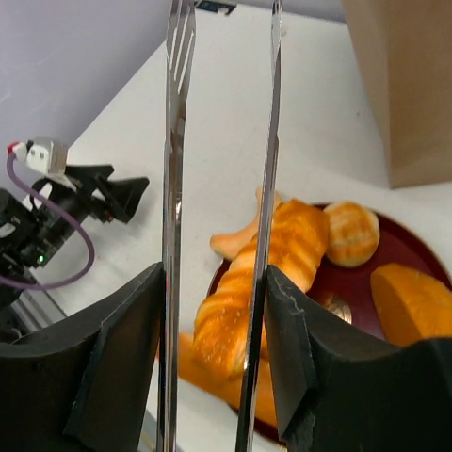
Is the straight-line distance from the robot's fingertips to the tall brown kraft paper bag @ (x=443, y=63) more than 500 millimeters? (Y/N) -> N
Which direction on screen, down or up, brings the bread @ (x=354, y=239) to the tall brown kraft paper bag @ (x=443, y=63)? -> Up
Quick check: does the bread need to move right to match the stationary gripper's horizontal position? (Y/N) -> N
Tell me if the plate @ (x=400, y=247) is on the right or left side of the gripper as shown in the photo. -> Right
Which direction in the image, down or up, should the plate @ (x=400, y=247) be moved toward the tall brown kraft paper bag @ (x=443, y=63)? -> Up
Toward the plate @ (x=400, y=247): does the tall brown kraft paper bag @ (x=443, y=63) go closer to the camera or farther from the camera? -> Farther
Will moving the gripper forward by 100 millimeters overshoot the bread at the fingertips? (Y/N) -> N
